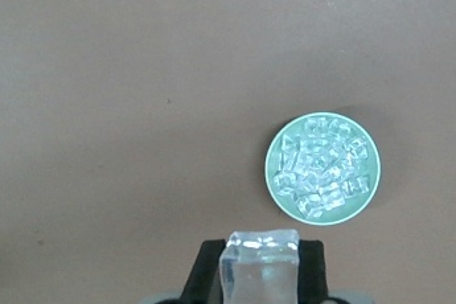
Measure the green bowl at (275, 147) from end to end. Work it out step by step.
Real span ≈ 13.5 cm
Endpoints: (265, 169), (380, 169)
Span in the image = 380 - 265 = 115 px
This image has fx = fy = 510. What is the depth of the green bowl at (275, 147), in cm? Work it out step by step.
Depth = focal length · real span / span in the image = 510 · 13.5 / 115 = 59.9 cm
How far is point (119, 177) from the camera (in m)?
0.646
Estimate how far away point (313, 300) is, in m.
0.121
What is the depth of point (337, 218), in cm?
60.5
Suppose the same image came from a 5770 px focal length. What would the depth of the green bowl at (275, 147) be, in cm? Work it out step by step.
Depth = focal length · real span / span in the image = 5770 · 13.5 / 115 = 677.3 cm
